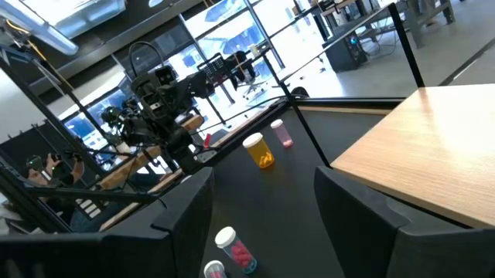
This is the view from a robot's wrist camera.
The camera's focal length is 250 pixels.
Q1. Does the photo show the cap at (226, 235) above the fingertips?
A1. No.

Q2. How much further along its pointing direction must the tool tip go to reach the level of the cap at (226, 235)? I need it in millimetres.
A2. Approx. 151 millimetres.

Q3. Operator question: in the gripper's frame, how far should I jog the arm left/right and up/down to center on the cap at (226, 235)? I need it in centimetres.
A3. Move the gripper 3.5 centimetres to the left and 16.5 centimetres down.

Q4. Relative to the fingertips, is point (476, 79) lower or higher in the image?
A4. Point (476, 79) is higher in the image.

